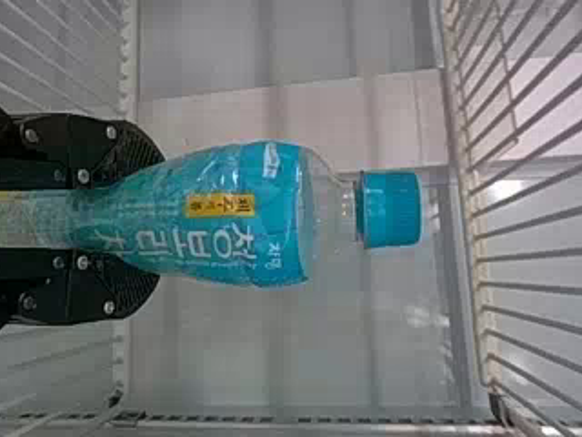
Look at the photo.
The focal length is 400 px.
How much extra distance from the camera does pixel (28, 350) have compared with pixel (202, 224), in mm? Roughly is fine.

191

what is distance between pixel (102, 203) and pixel (230, 394)
Use mm. Roughly is fine.

239

distance camera pixel (428, 104)
Use mm. Roughly is fine.

327

Which is closest to the camera between pixel (102, 203) and pixel (341, 31)?

pixel (102, 203)

